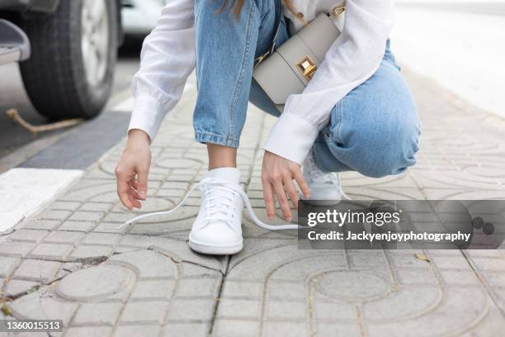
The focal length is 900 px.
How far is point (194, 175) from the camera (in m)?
2.14
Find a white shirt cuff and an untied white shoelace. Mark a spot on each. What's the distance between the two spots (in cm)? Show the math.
White shirt cuff: pixel (291, 138), depth ≈ 160.4 cm
Untied white shoelace: pixel (233, 188), depth ≈ 173.3 cm
Gap in the image plane ≈ 14.1 cm
Depth gap = 173.3 - 160.4 = 12.9 cm
Straight-line distance = √(gap in the image plane² + depth gap²) = √(14.1² + 12.9²) = 19.1 cm
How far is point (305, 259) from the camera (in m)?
1.66
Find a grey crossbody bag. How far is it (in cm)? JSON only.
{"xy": [295, 58], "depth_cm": 171.7}
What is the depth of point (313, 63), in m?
1.72
